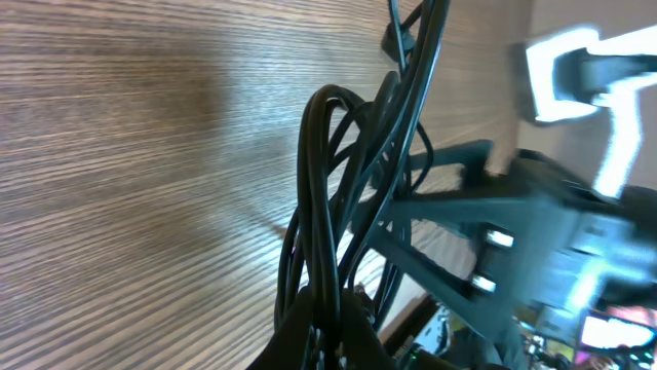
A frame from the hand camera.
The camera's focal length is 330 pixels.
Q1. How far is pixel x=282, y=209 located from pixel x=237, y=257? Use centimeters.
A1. About 4.7 centimeters, straight-line.

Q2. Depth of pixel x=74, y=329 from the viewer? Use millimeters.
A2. I'd estimate 156 millimeters.

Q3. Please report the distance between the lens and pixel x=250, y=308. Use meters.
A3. 0.237 meters from the camera.

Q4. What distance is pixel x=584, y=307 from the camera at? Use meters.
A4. 0.139 meters, roughly.

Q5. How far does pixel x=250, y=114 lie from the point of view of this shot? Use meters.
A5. Estimated at 0.209 meters.

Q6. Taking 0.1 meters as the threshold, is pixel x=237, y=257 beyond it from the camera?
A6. Yep.

